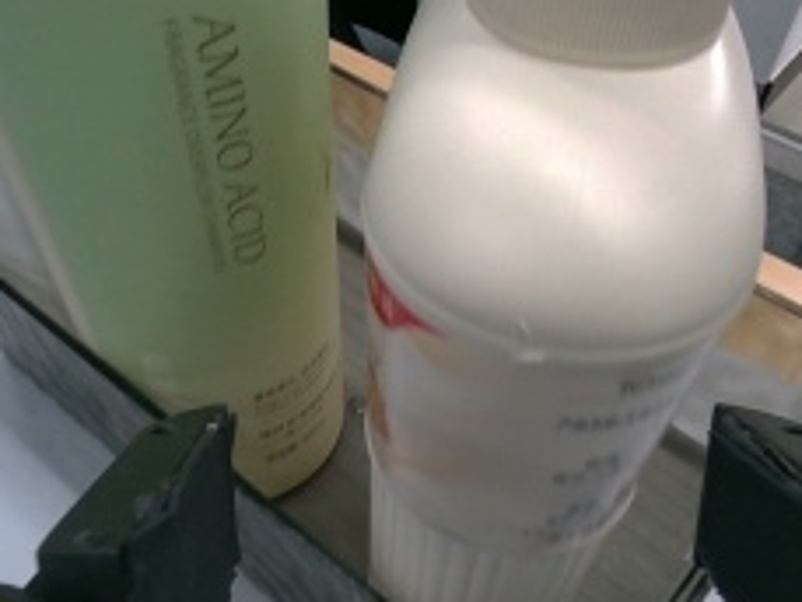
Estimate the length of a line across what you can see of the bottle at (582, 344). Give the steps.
Physical span: about 4.7 cm
Endpoints: (369, 344), (712, 344)
Apparent span = 712 - 369 = 343 px
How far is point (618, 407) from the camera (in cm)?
10.0
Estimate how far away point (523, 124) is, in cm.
8.7
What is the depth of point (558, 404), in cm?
9.9
